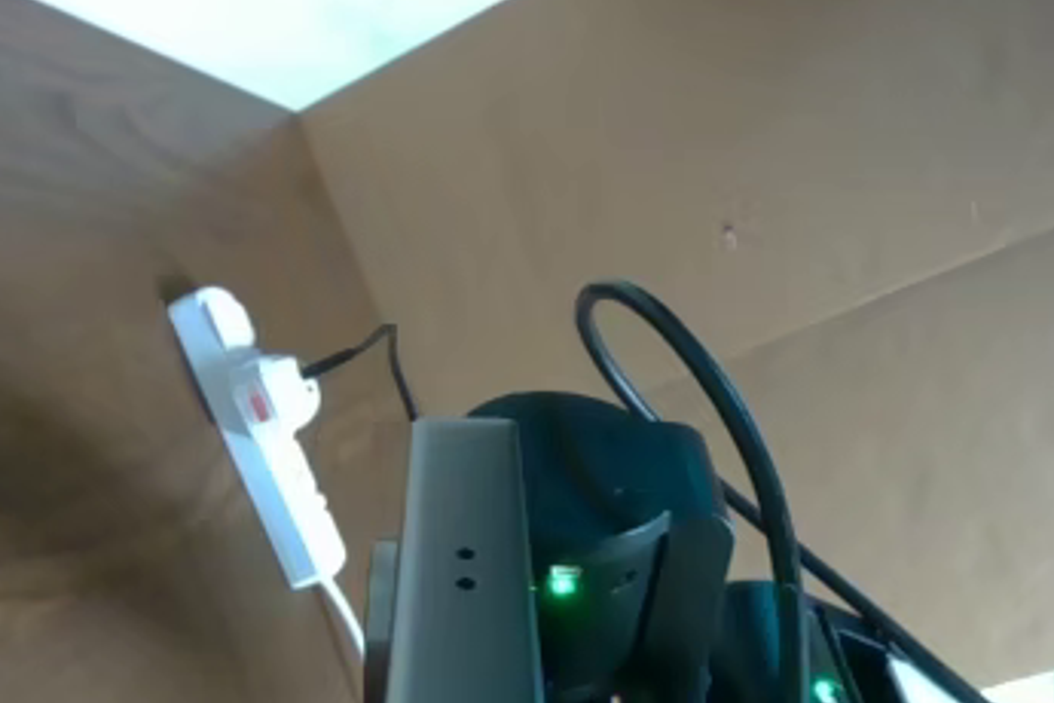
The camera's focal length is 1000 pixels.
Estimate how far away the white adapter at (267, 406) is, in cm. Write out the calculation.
True span ~ 20.6 cm
Opposite edges: (211, 287), (341, 564)
Span in the image = sqrt((341 - 211)**2 + (564 - 287)**2) = 306 px
Distance = focal length * true span / span in the image = 1000 * 20.6 / 306 = 67.3 cm
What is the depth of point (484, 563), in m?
0.103
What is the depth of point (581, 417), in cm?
23.7
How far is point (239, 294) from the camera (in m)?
0.761
